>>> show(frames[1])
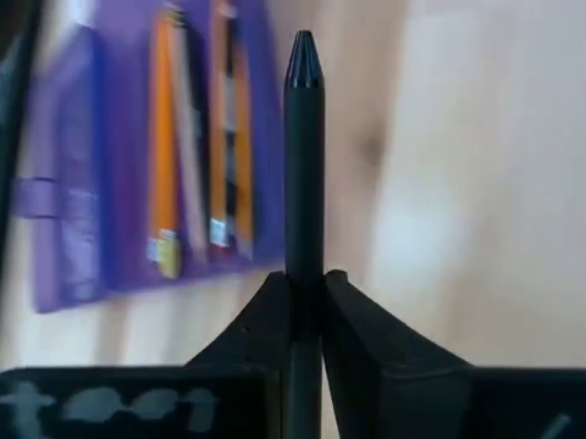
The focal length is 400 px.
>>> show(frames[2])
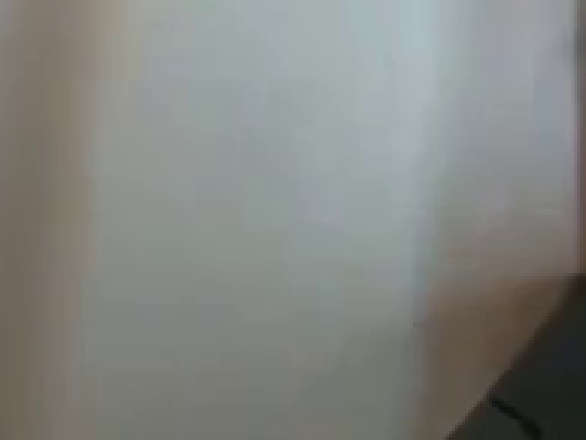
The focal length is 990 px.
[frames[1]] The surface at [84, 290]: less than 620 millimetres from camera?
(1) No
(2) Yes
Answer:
2
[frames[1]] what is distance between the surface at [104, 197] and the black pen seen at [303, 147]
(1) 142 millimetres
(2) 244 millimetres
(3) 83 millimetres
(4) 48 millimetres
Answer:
2
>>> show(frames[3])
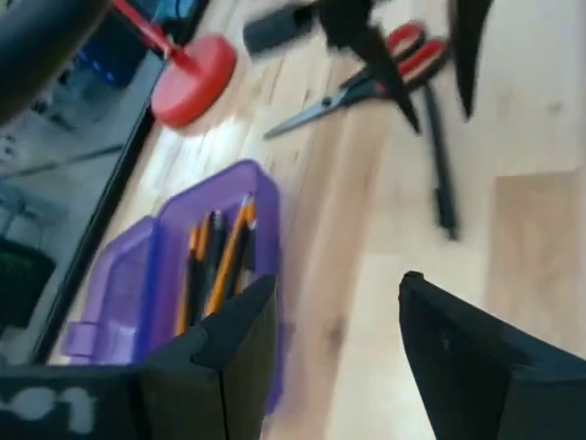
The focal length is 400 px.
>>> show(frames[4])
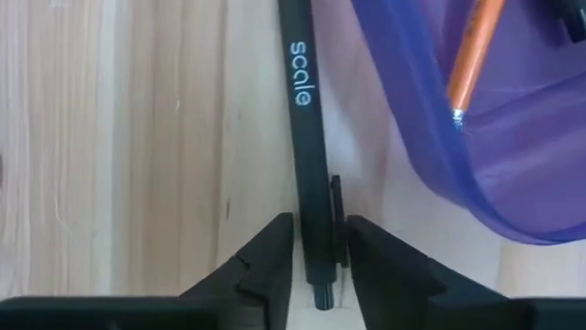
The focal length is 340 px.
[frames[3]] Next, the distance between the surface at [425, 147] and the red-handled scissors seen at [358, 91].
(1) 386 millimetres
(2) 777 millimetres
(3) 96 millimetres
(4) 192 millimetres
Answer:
3
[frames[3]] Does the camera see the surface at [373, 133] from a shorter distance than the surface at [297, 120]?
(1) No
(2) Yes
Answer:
2
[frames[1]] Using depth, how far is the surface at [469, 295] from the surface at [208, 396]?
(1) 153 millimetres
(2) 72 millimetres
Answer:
1
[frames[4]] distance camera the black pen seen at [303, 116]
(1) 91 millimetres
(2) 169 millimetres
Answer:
1
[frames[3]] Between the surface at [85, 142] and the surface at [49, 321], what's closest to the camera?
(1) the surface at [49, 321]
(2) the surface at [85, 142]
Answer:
1
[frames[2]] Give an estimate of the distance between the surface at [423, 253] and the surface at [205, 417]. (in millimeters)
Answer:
26 millimetres
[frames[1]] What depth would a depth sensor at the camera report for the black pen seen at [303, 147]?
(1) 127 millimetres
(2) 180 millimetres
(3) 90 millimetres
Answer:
3
